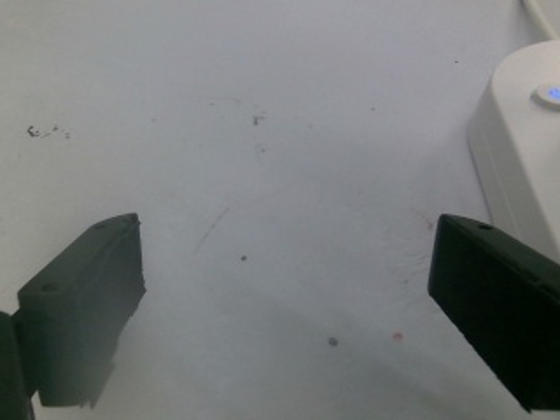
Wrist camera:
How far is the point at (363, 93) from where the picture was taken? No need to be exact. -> 9 in or so.
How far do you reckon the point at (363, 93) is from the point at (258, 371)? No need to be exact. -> My estimate is 6 in.
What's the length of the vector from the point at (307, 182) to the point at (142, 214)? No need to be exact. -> About 3 in apart.
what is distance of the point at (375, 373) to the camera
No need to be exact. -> Maybe 5 in.
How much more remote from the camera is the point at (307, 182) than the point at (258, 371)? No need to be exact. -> About 2 in.
